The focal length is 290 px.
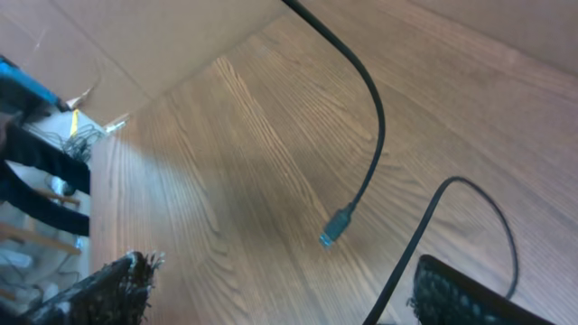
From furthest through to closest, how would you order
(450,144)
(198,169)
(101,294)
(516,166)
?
(198,169) → (450,144) → (516,166) → (101,294)

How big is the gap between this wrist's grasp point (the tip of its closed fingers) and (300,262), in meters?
0.32

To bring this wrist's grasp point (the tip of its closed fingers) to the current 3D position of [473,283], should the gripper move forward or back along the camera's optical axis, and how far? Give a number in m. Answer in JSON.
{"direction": "back", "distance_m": 0.023}

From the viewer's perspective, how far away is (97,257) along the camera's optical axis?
54.3 centimetres

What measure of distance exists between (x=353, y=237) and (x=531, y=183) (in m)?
0.22

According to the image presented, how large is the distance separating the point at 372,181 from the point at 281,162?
0.15m

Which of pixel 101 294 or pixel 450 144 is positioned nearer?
pixel 101 294

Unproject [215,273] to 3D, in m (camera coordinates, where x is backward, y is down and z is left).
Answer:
(-0.432, 0.167, 0.105)

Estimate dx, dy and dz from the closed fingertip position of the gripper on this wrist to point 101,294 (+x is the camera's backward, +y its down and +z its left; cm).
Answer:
(2.7, -0.3, 4.3)

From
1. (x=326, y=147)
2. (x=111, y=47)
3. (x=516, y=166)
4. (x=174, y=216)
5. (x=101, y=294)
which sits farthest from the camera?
(x=111, y=47)

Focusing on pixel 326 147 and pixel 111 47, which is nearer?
pixel 326 147

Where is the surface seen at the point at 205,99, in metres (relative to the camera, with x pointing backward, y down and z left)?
(-0.678, -0.142, 0.187)

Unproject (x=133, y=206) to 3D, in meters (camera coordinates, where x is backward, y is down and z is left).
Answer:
(-0.579, 0.090, 0.304)

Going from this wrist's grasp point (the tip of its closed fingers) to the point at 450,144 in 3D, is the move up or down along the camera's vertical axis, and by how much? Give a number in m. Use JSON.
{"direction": "up", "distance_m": 0.057}

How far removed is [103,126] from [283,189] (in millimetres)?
586

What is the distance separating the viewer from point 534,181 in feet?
1.11

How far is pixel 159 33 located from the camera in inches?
26.55

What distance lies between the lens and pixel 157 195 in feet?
1.87

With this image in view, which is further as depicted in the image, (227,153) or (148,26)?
(148,26)

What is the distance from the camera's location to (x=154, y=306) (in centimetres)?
44.3

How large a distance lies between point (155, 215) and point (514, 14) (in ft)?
2.18

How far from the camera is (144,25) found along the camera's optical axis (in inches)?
25.70

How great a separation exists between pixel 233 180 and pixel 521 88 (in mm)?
456

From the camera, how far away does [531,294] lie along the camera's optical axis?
0.29 m

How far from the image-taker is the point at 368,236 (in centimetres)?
37.8

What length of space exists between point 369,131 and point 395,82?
106 millimetres

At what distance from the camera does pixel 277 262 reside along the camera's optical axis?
40.6 centimetres
